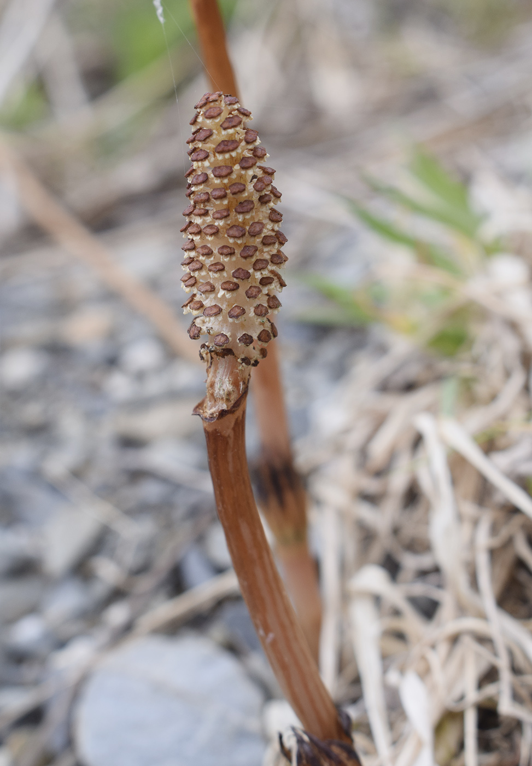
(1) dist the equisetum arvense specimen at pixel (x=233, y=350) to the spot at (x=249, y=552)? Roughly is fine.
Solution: My estimate is 21 millimeters.
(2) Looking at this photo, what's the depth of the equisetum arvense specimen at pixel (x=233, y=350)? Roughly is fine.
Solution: The depth is 98 millimeters.
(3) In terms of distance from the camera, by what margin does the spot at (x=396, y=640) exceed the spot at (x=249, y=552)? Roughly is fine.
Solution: The spot at (x=396, y=640) sits 37 millimeters further back.
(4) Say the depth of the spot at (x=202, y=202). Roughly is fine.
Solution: Around 95 millimeters.
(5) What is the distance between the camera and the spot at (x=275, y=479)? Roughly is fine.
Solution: Its depth is about 129 millimeters.
